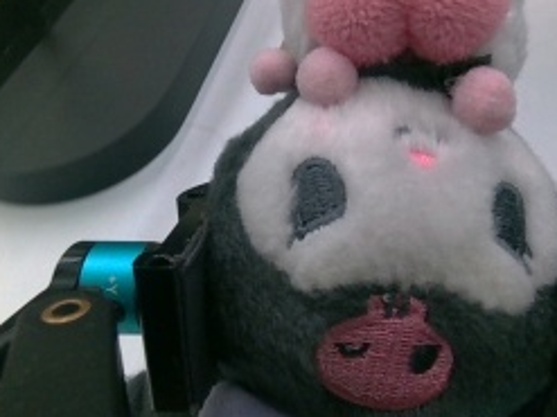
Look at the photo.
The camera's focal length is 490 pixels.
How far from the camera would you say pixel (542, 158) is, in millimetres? The depth is 259 mm.
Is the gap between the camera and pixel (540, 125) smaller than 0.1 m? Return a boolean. false
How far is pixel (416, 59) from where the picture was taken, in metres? It's 0.063 m away.
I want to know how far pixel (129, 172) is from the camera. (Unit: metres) I'd estimate 0.283 m.
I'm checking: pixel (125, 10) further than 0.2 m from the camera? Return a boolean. true
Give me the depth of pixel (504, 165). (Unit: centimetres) 6.0 cm from the camera.
